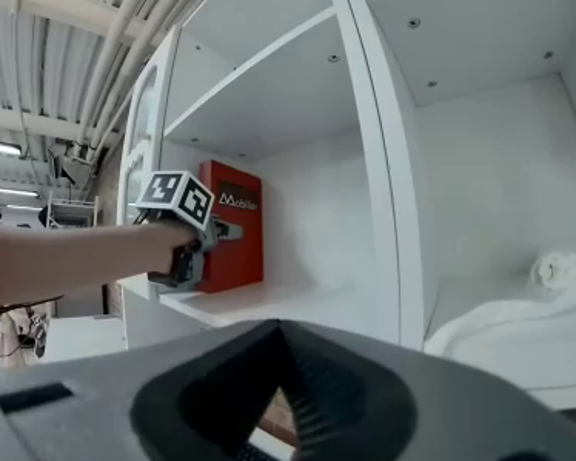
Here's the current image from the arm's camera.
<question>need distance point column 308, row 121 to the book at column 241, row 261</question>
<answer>approximately 31.0 centimeters</answer>
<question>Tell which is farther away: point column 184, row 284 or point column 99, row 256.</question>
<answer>point column 184, row 284</answer>
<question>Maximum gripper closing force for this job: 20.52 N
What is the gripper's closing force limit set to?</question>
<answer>The closing force limit is set to 20.52 N.</answer>
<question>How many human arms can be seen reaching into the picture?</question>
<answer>One human arm can be seen.</answer>
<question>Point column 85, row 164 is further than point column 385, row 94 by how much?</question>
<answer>approximately 227.2 centimeters</answer>
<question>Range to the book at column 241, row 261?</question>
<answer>approximately 48.5 centimeters</answer>
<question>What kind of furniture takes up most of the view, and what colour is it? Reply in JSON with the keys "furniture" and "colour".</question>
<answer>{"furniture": "shelving cabinet", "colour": "white"}</answer>
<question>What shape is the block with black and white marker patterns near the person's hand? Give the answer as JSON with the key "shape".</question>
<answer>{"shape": "cube"}</answer>
